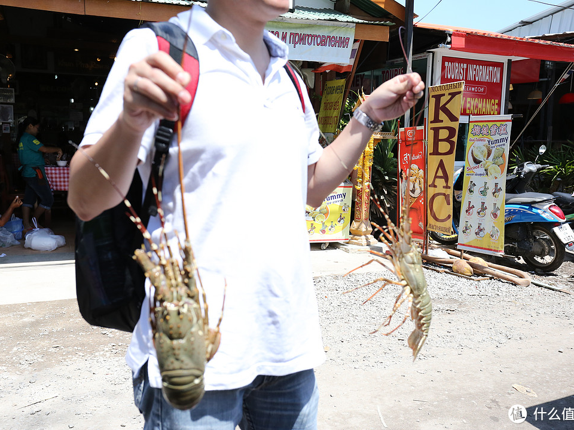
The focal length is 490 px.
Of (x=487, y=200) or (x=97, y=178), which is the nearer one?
(x=97, y=178)

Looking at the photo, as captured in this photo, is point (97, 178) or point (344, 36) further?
point (344, 36)

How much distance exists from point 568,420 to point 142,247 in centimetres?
320

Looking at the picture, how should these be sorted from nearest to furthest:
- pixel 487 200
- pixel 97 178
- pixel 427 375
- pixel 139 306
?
1. pixel 97 178
2. pixel 139 306
3. pixel 427 375
4. pixel 487 200

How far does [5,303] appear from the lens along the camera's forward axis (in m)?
5.07

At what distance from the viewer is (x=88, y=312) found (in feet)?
4.47

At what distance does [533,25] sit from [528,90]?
5.89ft

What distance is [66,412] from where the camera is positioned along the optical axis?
10.2 feet

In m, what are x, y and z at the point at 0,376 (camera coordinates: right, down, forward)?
(-2.08, 1.17, 3.53)

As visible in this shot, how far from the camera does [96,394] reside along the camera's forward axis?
10.9ft

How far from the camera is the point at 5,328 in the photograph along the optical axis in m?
4.42

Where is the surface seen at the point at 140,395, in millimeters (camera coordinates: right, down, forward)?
(-394, 483, 1303)

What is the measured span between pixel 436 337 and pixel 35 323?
371 centimetres

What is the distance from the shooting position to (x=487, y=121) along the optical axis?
21.0 ft

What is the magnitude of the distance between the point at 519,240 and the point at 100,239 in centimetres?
652

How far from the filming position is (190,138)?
1160 millimetres

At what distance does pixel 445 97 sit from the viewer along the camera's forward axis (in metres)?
6.18

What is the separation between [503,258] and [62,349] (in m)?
6.11

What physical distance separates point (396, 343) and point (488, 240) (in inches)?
116

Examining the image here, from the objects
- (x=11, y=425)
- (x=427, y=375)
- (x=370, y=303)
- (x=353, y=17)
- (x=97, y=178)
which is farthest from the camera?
(x=353, y=17)

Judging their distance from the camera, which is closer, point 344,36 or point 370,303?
point 370,303

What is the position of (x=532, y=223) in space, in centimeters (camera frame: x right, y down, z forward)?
(332, 12, 657)

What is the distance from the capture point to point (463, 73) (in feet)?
30.5
